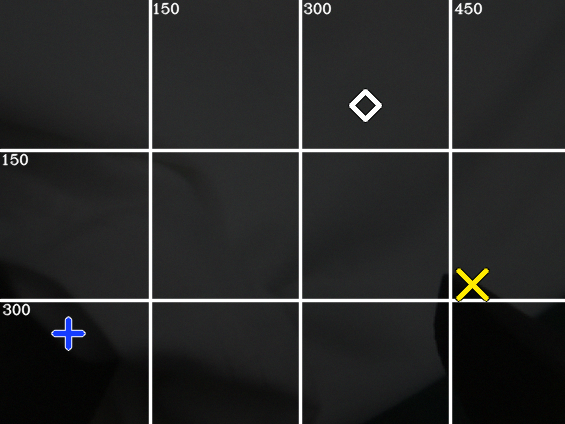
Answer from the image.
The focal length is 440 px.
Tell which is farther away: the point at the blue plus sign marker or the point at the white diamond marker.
point at the white diamond marker
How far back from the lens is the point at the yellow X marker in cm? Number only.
10.9
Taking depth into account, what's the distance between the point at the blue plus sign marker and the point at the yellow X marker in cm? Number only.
9.3
